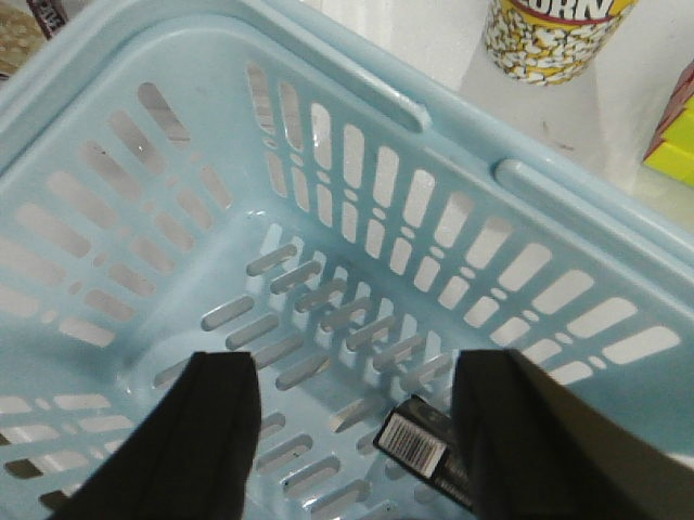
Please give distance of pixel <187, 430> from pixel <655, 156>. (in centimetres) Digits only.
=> 39
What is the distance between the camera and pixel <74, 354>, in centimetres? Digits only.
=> 30
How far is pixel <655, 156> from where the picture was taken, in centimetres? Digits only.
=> 38
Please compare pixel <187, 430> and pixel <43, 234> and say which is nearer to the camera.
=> pixel <187, 430>
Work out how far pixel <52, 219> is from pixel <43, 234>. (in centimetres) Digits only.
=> 1
